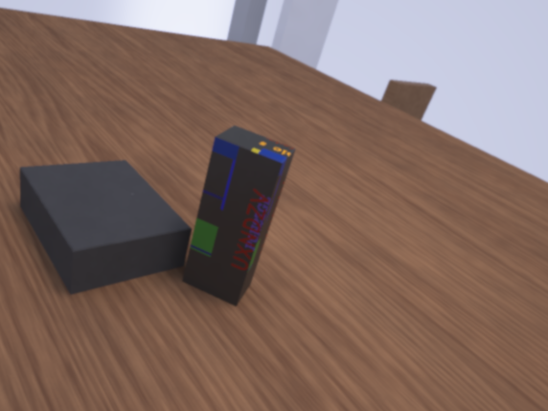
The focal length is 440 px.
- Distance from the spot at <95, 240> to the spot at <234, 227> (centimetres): 8.2
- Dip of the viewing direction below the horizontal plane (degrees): 27
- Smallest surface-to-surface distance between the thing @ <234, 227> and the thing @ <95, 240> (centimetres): 0.7
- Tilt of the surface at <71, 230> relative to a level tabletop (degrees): 0
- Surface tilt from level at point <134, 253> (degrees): 90
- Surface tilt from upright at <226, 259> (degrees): 0
